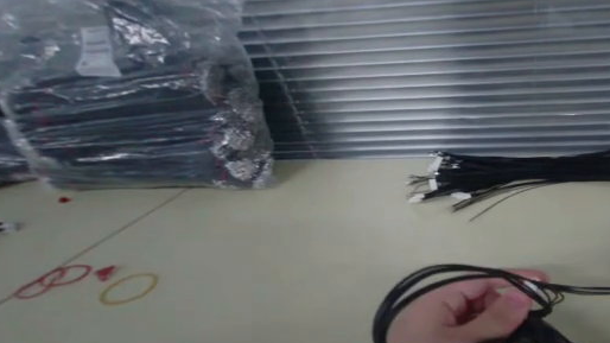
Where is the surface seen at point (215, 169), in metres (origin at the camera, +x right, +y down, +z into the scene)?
(-0.104, -0.002, 0.566)

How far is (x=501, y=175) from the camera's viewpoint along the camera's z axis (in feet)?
1.406

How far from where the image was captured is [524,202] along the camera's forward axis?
0.368 m

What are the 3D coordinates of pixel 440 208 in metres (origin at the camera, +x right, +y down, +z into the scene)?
(0.145, 0.055, 0.404)

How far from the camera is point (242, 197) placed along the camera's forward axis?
561 millimetres

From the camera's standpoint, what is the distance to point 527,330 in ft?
0.591

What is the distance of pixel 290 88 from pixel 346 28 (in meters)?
0.154

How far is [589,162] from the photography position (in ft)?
1.317

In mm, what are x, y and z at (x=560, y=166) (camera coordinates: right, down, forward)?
(316, -12, 413)

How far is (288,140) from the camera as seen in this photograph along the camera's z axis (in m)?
0.691

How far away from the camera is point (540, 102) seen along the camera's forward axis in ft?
1.551

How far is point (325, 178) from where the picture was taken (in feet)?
1.812

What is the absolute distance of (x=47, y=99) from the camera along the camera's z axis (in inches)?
25.06

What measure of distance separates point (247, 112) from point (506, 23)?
1.184ft

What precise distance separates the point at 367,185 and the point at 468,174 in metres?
0.134

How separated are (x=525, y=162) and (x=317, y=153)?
36.3cm

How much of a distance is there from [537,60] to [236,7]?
373 mm
